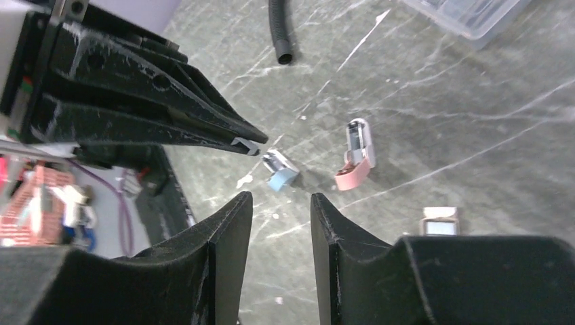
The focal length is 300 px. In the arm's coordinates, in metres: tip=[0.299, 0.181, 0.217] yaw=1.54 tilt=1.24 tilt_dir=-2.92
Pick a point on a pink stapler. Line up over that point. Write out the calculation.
Pink stapler: at (360, 154)
Spot straight below the gripper: (403, 224)
Offset right in the image ≈ -0.034 m
Offset up in the image ≈ 0.079 m
Image right, in the arm's axes = (cos(yaw), sin(yaw)) = (cos(1.54), sin(1.54)) = (0.031, 1.000)
Image up, in the arm's axes = (-sin(yaw), cos(yaw)) = (-1.000, 0.031)
Move = offset right * image right + offset up * image up = -0.034 * (0.031, 1.000) + 0.079 * (-1.000, 0.031) = (-0.080, -0.032) m
Target = tip + move = (0.299, 0.181) + (-0.080, -0.032) = (0.219, 0.149) m
Length of the move = sqrt((-0.080)^2 + (-0.032)^2) = 0.086 m
Lined up to begin with (within 0.02 m)? 0.086 >= 0.02, so no
